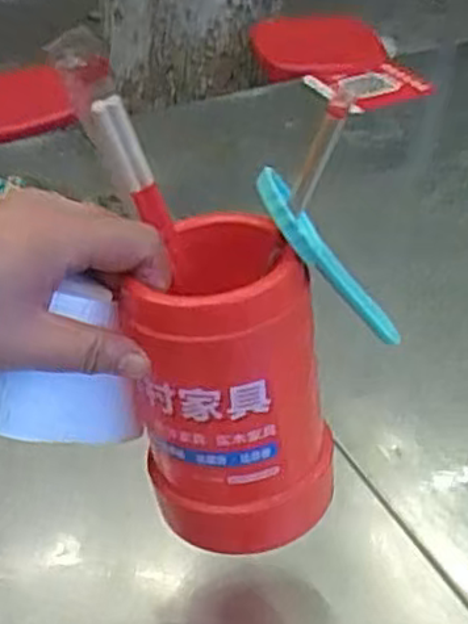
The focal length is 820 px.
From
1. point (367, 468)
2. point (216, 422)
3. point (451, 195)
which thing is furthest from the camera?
point (451, 195)

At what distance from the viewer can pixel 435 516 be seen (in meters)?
0.507

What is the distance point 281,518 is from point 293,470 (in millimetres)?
28

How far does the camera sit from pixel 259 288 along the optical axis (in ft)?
1.064

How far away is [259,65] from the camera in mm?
2210

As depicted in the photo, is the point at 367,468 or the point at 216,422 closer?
the point at 216,422

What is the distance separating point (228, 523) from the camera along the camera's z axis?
0.384 m

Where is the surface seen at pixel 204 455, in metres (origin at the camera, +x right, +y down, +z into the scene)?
(-0.013, 0.065, 0.365)

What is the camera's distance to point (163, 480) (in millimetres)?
390

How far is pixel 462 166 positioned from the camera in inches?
34.61

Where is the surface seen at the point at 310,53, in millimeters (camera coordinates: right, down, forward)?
(171, -566, 1991)

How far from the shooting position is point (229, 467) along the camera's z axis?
0.367m

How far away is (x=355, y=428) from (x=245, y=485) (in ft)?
0.699

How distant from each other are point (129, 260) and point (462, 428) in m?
0.326

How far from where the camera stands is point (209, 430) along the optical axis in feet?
1.165

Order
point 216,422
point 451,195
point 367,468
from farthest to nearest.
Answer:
point 451,195 > point 367,468 > point 216,422

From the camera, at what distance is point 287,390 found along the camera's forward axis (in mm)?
352

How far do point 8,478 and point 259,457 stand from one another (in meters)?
0.260

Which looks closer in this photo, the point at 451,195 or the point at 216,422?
the point at 216,422

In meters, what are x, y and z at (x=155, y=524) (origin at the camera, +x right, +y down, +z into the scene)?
(-0.050, 0.136, 0.505)

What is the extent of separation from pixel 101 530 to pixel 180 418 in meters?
0.188

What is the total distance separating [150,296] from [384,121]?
2.279 ft
